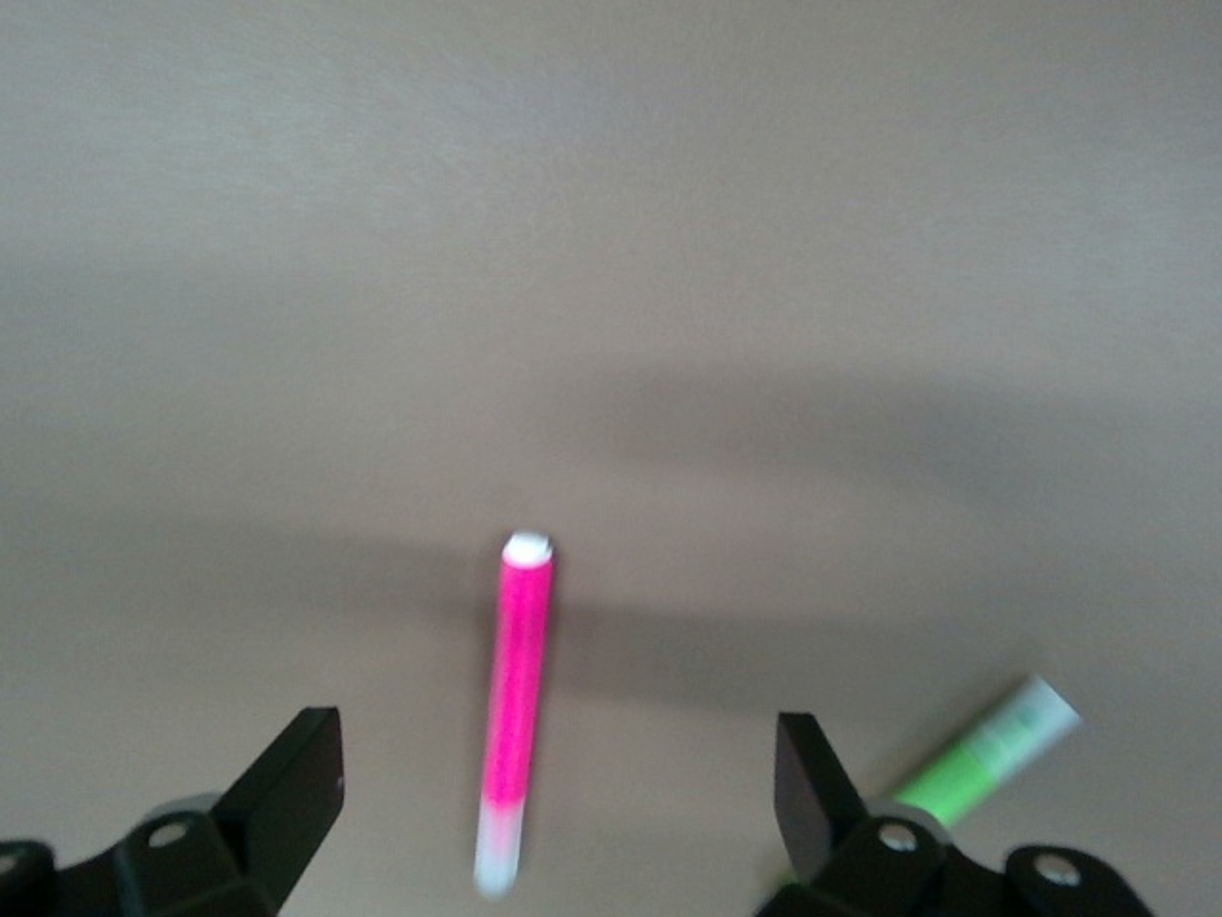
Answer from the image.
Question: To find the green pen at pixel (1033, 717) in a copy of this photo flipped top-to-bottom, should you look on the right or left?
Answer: right

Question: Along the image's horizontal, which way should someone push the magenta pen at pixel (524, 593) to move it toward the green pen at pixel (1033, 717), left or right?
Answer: right

